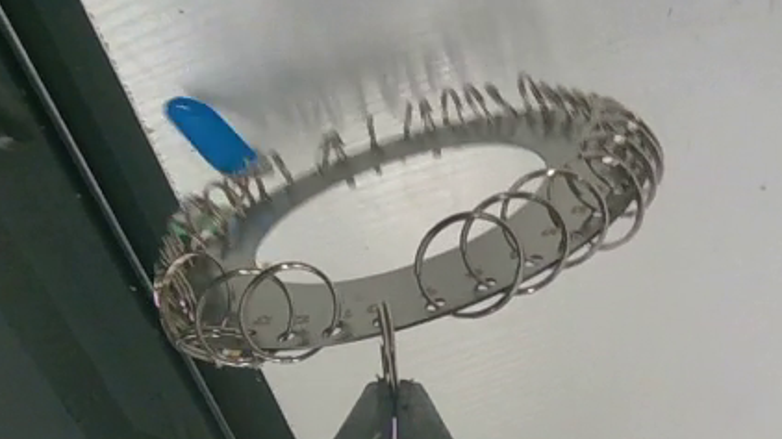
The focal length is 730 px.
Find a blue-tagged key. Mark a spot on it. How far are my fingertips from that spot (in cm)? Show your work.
Where the fingertips would meet: at (393, 399), depth ≈ 14.9 cm
Blue-tagged key: at (210, 136), depth ≈ 30.1 cm
Ahead = object depth - fingertip depth = 30.1 - 14.9 = 15.2 cm
Right of the fingertips ≈ -7.8 cm
Down from the fingertips ≈ -9.2 cm
Total distance = sqrt(ahead^2 + right^2 + down^2) = sqrt(15.2^2 + (-7.8)^2 + (-9.2)^2) = 19.4 cm
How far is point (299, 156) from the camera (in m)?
0.317
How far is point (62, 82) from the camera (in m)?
0.295
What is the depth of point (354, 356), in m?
0.371
